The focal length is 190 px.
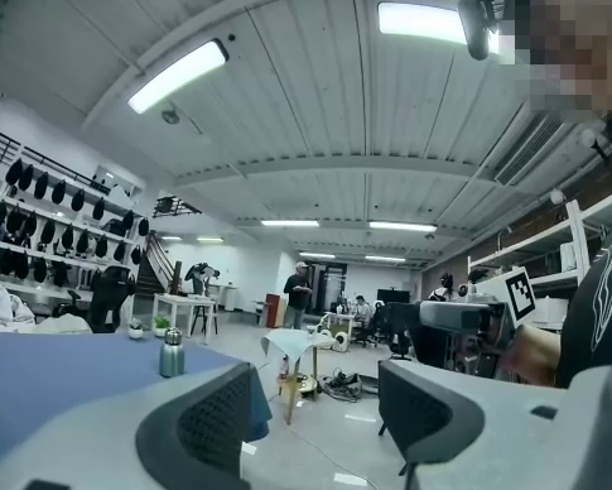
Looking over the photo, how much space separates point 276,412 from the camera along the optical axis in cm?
135.2

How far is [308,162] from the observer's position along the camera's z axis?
251.4 centimetres

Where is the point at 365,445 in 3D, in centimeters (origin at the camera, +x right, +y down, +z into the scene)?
(45.9, 156.3, 96.6)

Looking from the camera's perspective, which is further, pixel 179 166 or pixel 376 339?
pixel 376 339

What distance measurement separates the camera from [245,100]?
1741 millimetres

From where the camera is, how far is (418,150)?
2.024m

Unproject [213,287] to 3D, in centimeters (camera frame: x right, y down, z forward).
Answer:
(-288.0, 125.8, 550.4)

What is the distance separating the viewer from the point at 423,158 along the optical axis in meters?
2.097

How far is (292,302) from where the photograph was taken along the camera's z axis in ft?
11.722

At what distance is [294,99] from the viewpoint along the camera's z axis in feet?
5.609

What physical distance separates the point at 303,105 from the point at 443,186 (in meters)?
2.254

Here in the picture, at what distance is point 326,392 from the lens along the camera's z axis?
70.06 inches

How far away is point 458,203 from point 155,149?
5028 mm

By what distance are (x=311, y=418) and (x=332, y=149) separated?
3.013 metres

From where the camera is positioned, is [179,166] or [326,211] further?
[326,211]

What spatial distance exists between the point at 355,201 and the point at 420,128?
1.847 meters

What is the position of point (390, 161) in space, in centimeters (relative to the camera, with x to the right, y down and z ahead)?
(104.0, -107.8, 220.5)

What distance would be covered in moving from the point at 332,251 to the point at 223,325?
3622mm

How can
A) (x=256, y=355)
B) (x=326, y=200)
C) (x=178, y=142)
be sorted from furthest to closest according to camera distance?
(x=326, y=200) > (x=256, y=355) > (x=178, y=142)

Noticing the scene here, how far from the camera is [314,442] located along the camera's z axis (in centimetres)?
99.8

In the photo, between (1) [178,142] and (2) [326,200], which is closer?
(1) [178,142]

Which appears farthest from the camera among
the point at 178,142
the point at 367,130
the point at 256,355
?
the point at 256,355

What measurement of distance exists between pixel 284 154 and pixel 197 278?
140.67 inches
